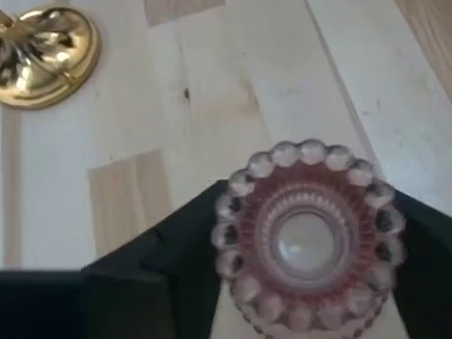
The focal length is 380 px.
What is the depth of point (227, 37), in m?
0.206
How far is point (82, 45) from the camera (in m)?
0.205
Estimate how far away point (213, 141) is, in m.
0.183
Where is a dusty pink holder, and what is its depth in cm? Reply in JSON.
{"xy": [310, 225], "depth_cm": 8.1}
